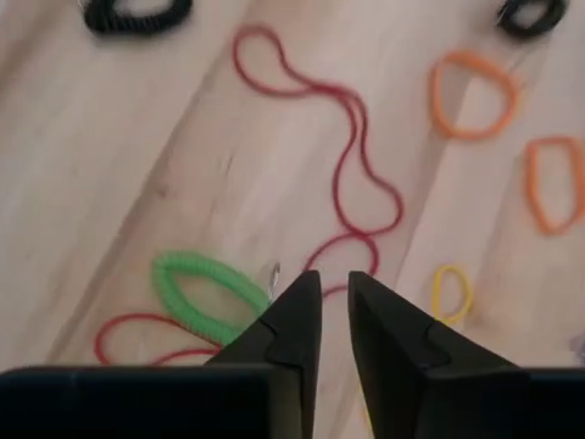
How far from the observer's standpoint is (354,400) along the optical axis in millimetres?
195

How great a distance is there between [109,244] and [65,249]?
18 mm

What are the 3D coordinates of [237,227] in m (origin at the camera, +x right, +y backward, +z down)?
(-0.027, -0.195, 0.004)

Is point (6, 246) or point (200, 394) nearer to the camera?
point (200, 394)

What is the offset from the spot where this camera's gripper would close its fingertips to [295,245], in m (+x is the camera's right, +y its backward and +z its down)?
(-0.011, -0.091, -0.007)

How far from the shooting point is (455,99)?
0.784ft

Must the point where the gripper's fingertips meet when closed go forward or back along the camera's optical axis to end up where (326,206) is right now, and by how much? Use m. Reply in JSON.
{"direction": "forward", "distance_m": 0.098}

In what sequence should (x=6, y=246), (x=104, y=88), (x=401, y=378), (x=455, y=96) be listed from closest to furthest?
(x=401, y=378), (x=6, y=246), (x=104, y=88), (x=455, y=96)

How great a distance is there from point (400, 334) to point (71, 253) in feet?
0.519

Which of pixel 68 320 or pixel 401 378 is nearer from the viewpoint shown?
pixel 401 378

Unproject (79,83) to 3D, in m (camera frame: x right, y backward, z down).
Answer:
(-0.100, -0.187, -0.064)

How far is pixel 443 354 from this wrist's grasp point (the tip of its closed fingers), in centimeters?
4.9

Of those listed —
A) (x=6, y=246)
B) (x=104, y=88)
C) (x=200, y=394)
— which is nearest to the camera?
(x=200, y=394)

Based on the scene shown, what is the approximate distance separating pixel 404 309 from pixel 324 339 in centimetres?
12.5

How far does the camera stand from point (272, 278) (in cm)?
19.5

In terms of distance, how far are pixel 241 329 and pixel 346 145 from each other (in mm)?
111

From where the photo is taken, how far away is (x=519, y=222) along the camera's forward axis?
23.7 cm

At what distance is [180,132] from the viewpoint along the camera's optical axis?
19.5 centimetres

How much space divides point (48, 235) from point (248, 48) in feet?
0.441

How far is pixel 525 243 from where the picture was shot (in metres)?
0.236

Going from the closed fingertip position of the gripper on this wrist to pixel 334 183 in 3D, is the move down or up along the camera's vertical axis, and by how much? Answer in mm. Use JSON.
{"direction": "up", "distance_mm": 39}

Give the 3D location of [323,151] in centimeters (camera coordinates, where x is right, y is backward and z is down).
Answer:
(1.7, -21.2, -3.6)

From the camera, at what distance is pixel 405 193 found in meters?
0.220

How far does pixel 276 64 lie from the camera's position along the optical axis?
0.214 metres

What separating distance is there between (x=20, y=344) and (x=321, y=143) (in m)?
0.166

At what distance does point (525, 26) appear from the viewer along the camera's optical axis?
261mm
